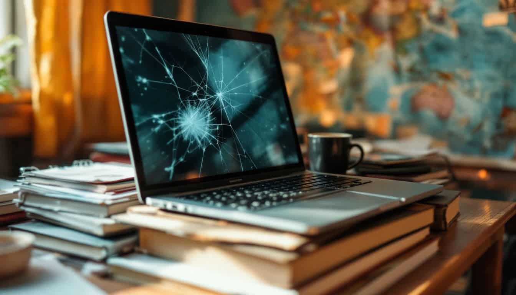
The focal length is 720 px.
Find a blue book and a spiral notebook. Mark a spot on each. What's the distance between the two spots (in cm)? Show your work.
Blue book: at (76, 241), depth ≈ 81.8 cm
Spiral notebook: at (74, 194), depth ≈ 87.4 cm
Offset in the image plane ≈ 5.2 cm
Depth offset = 87.4 - 81.8 = 5.6 cm
Distance = √(offset in the image plane² + depth offset²) = √(5.2² + 5.6²) = 7.6 cm
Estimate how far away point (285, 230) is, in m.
0.720
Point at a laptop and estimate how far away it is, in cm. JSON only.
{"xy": [228, 130], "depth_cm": 96.9}
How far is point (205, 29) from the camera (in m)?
0.984
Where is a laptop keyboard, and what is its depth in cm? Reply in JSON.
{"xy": [273, 191], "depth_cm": 88.1}
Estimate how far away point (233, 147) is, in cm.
96.7
